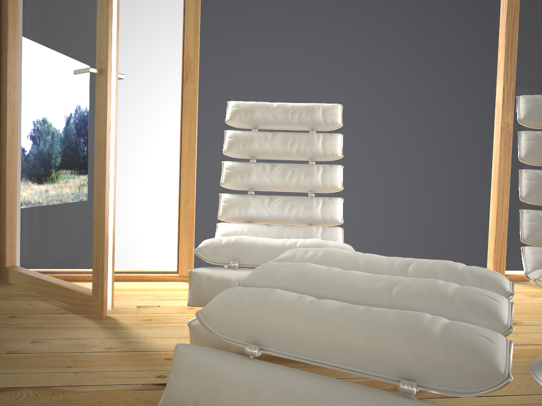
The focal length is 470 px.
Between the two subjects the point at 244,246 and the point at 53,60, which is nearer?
the point at 244,246

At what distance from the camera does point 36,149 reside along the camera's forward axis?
2231mm

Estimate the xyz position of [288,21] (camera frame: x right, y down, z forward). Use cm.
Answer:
(10, -94, 264)

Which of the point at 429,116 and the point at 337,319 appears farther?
the point at 429,116

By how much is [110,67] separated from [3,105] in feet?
2.98

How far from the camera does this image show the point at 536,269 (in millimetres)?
1610

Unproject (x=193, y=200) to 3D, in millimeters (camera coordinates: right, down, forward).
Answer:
(-428, 62, 2589)

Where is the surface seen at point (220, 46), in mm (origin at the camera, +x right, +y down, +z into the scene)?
(-279, -790, 2593)

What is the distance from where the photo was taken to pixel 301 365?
1.54 meters

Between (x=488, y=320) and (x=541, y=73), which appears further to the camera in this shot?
(x=541, y=73)

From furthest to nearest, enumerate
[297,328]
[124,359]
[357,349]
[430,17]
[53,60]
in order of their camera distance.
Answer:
[430,17] > [53,60] > [124,359] > [297,328] > [357,349]

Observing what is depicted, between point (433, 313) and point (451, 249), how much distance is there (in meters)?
2.11

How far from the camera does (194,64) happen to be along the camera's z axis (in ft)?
8.39

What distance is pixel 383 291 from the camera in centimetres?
94

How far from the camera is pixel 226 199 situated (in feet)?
6.98

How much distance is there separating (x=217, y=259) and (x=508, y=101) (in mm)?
2163

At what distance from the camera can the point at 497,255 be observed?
285 centimetres

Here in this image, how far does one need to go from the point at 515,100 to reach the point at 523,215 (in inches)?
54.8

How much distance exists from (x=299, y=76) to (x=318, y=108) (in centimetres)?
49

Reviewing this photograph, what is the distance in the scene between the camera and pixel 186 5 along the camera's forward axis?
2.54 m

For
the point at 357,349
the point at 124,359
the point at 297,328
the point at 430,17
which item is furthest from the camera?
the point at 430,17

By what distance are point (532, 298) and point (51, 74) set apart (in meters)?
2.64

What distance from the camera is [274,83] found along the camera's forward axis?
104 inches
